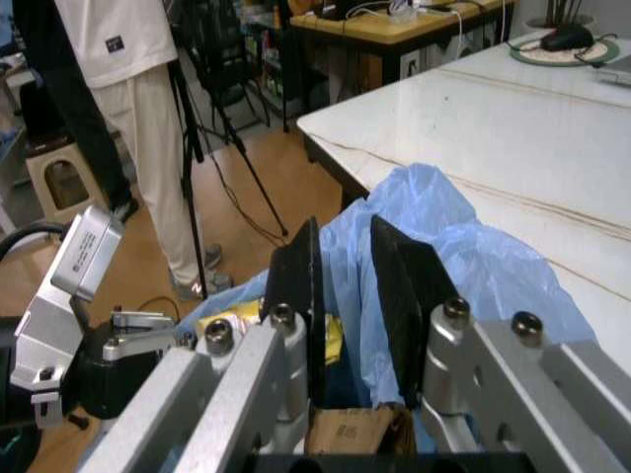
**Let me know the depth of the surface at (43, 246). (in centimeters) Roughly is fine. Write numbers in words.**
two hundred nine centimetres

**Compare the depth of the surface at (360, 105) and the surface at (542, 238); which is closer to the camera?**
the surface at (542, 238)

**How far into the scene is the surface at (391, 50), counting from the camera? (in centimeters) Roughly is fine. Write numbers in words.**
one hundred thirty-one centimetres

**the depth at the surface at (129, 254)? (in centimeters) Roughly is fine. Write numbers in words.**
one hundred eighty-seven centimetres

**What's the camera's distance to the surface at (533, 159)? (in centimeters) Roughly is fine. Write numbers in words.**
forty-eight centimetres

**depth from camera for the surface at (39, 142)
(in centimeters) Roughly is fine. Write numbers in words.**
one hundred ninety-nine centimetres

